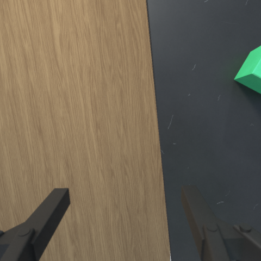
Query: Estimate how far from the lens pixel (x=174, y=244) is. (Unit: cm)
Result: 26.8 centimetres
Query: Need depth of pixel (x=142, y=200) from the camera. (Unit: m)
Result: 0.957 metres
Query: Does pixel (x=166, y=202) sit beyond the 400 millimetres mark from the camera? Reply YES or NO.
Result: NO
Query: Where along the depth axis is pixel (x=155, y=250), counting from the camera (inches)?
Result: 38.6 inches
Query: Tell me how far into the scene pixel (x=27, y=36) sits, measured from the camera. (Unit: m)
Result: 0.942 metres
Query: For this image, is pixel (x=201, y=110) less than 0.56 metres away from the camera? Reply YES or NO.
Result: YES
